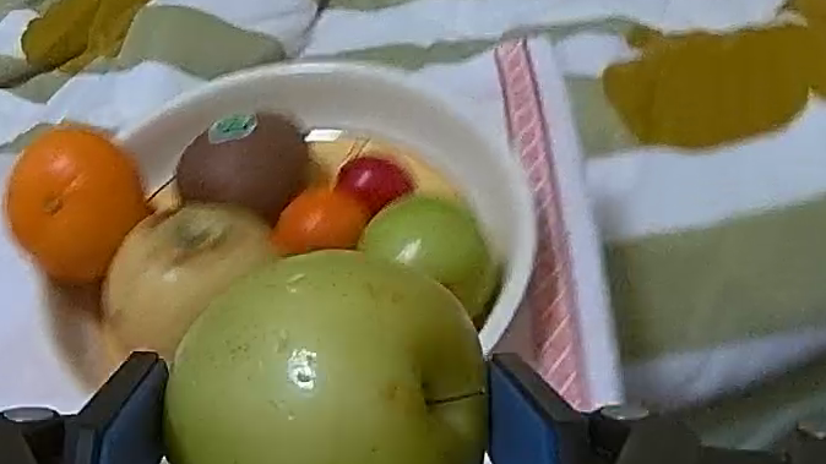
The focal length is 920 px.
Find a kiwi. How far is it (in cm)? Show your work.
Pixel: (242, 162)
Edges: (186, 146), (307, 176)
Apparent size = √((307 - 186)² + (176 - 146)²) = 125 px
Physical size ≈ 5.2 cm
Depth = focal length · physical size / apparent size = 920 · 5.2 / 125 = 38.3 cm
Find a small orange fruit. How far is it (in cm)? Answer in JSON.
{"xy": [321, 220], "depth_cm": 34.8}
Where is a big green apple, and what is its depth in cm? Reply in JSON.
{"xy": [326, 408], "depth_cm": 11.4}
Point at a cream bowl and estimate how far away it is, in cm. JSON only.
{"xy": [504, 186], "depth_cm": 35.8}
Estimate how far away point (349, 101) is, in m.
0.417
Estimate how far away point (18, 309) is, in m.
0.390
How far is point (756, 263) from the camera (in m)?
0.479
